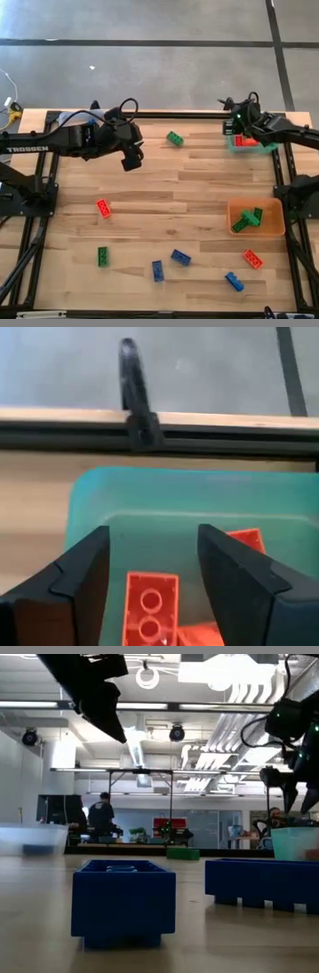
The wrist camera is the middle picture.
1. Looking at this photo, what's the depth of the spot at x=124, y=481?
About 179 millimeters.
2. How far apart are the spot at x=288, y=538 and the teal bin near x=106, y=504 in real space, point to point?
About 141 millimeters.
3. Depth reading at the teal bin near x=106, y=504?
About 214 millimeters.
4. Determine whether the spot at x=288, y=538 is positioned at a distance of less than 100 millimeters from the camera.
No.
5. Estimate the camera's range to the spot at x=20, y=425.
About 228 millimeters.
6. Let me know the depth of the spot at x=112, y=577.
About 204 millimeters.
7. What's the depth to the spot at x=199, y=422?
About 237 millimeters.
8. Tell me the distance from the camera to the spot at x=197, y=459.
About 242 millimeters.
